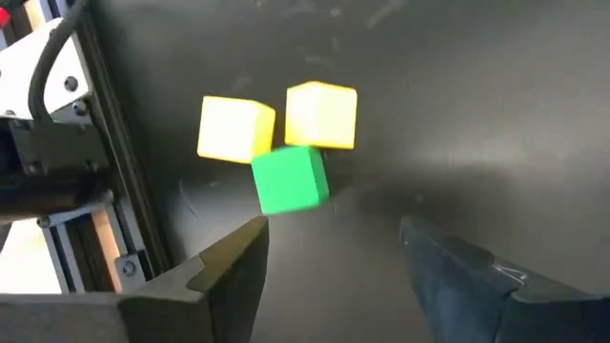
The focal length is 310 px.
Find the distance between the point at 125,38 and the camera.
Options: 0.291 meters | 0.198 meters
0.198 meters
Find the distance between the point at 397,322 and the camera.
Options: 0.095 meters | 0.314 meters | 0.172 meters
0.172 meters
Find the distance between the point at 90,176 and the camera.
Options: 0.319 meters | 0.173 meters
0.173 meters
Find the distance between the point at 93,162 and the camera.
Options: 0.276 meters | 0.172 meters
0.172 meters
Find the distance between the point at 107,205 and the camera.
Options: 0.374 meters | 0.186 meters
0.186 meters
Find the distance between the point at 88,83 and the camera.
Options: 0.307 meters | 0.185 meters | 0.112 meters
0.185 meters
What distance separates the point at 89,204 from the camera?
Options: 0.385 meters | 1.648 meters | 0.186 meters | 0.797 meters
0.186 meters
